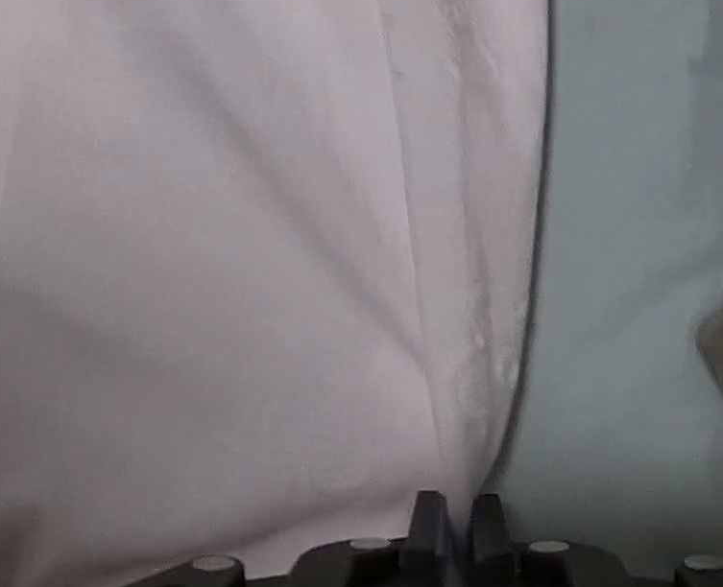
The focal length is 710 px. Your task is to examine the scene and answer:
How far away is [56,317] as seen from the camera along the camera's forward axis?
7.31 inches

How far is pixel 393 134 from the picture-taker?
0.17 m

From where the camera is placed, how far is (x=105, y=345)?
0.595 feet

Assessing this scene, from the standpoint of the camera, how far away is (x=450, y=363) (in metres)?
0.16

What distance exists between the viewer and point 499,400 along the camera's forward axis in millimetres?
162

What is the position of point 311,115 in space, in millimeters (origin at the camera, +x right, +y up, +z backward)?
(-13, 44, -176)

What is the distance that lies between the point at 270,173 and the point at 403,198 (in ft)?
0.12

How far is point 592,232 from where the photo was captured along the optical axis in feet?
0.60

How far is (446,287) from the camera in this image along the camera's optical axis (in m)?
0.16

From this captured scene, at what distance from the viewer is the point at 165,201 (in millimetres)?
183

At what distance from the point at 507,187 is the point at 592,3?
74 millimetres

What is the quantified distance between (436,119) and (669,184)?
0.221ft

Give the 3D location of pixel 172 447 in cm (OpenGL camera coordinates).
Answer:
(-4.9, -3.8, -17.6)

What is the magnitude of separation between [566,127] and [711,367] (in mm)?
76

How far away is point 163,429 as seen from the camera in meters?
0.18

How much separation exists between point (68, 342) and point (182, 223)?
46mm

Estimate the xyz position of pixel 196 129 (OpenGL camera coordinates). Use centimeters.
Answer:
(-4.4, 4.3, -18.4)

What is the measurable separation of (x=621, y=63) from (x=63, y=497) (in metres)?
0.20
